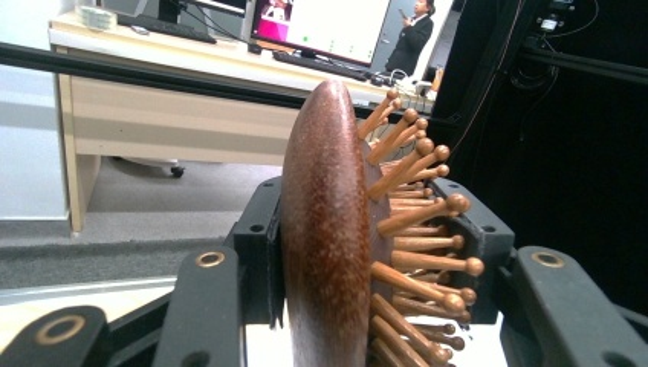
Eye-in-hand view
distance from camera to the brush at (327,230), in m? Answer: I'd say 0.068 m.
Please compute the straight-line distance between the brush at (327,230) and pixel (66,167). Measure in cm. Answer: Around 139.8 cm, point to point.
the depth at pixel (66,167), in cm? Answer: Estimated at 113.9 cm.
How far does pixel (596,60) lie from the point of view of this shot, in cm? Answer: Somewhere near 100.2 cm.
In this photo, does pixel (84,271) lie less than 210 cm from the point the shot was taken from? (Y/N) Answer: Y
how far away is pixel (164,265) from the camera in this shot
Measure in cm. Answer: The camera is 124.1 cm from pixel (164,265).
